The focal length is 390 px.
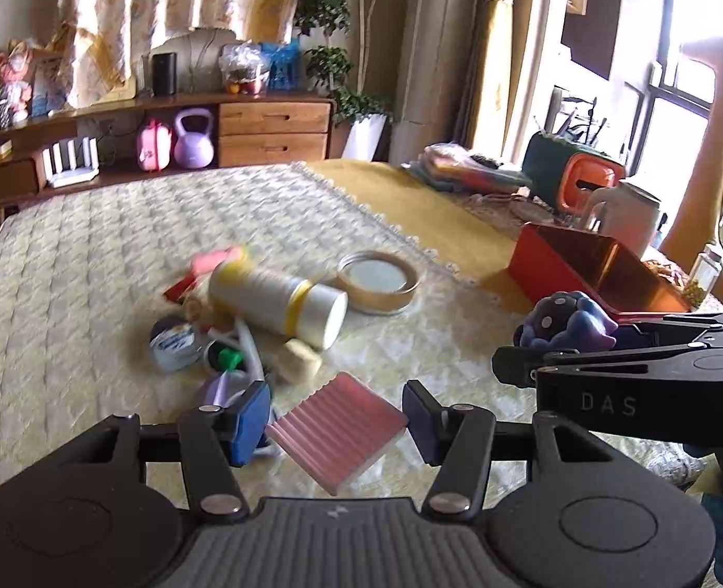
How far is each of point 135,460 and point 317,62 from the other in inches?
77.76

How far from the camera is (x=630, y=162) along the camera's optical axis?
2.409 meters

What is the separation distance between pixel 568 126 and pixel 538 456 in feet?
7.524

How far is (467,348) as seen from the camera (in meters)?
0.327

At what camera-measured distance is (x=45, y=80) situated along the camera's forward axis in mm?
1149

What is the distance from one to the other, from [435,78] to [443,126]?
0.250 metres

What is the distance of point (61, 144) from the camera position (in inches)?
49.82

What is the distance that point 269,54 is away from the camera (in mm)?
1599

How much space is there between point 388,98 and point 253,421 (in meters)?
2.035

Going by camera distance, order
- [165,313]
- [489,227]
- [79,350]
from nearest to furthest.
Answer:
[79,350], [165,313], [489,227]

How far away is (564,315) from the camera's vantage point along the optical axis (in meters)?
0.178

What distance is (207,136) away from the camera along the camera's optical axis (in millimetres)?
1493

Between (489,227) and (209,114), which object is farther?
(209,114)

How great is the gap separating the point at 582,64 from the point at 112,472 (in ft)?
8.208

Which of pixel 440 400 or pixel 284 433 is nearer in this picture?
pixel 284 433

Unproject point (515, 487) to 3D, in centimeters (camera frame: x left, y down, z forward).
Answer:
(-10.2, 12.4, 21.6)

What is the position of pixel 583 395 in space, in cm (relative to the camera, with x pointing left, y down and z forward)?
(-7.2, 3.2, 10.8)

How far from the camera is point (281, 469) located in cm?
21.0

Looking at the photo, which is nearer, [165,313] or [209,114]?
[165,313]

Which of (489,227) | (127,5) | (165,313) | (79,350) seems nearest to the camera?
(79,350)

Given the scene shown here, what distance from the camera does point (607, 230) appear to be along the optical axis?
54.1 centimetres

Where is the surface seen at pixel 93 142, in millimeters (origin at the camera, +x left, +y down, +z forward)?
(1201, -697, 1362)
